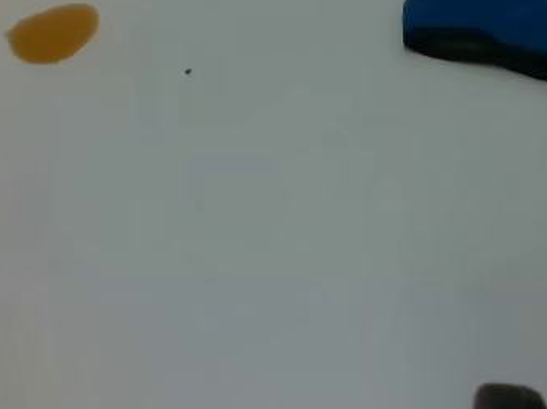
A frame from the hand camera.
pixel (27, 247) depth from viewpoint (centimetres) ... 55.2
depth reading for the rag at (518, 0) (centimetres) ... 59.0
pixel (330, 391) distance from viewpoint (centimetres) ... 49.2
